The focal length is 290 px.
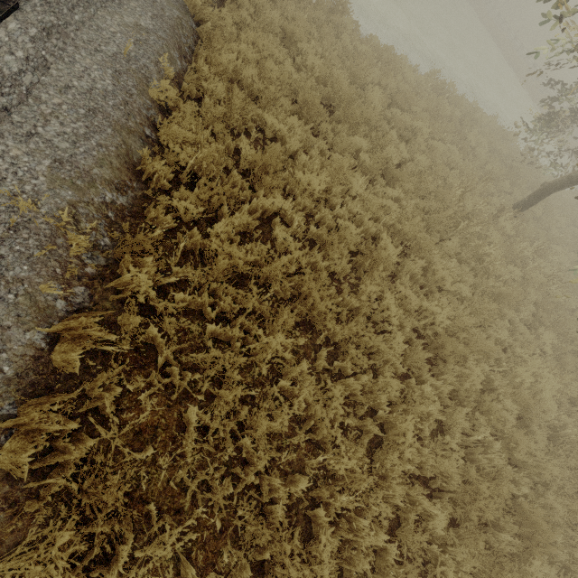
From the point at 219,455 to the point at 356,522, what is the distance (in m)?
1.88

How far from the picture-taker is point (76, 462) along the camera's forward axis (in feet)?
8.87

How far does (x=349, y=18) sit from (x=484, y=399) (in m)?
12.3

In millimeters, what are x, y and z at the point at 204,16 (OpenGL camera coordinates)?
(-1765, 5690, -6039)

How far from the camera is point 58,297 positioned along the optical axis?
114 inches

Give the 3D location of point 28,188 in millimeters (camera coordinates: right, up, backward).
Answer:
(-2736, 1058, -3035)

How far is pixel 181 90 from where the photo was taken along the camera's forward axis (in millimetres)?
5348

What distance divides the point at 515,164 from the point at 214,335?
576 inches

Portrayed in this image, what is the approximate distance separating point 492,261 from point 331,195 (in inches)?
179

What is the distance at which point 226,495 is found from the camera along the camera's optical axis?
9.52 ft

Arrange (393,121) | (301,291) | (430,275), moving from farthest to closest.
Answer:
(393,121) → (430,275) → (301,291)

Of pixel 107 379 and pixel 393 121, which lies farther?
pixel 393 121

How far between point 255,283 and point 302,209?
78.7 inches

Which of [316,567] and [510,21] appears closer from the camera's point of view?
[316,567]

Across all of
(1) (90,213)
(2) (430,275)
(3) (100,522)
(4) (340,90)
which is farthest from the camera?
(4) (340,90)

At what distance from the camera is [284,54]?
23.5 feet

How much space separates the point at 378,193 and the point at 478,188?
175 inches

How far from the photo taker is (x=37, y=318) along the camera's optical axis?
2.72 meters

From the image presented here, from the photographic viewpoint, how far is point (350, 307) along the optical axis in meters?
5.05

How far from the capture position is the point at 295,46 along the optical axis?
7980mm

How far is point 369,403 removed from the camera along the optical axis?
448 centimetres

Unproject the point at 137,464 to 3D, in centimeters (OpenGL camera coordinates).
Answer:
(-154, -179, -294)

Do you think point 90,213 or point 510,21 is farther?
point 510,21
